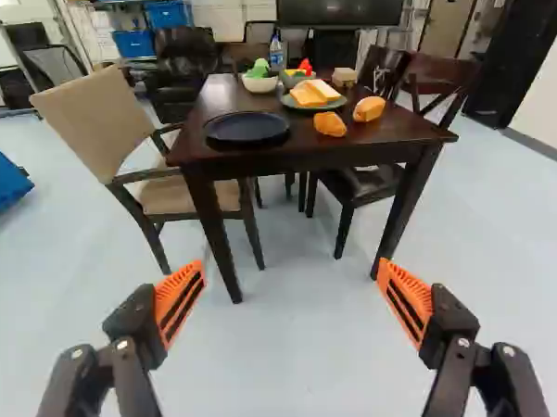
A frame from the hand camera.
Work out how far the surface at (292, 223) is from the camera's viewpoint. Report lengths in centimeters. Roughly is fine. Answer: 133
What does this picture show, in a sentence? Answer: It shows a robot's two orange-tipped gripper fingers in front of a dark wooden dining table set with dishes and surrounded by chairs.
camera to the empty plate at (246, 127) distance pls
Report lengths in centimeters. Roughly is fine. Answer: 68
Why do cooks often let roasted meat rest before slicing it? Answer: Resting helps the meat hold on to more of its juices when it is cut.
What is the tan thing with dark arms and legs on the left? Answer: An upholstered armchair
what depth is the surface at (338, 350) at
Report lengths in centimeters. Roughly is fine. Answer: 79
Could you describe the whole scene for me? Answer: A dark wooden table with plates, a bowl and some orange and yellow items on it stands on a pale floor, with chairs around it. Two black gripper arms with orange ribbed fingers reach in from the bottom of the view. Behind the table are office chairs, blue bins and a dark screen.
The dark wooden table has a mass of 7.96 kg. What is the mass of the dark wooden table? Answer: 7.96 kg
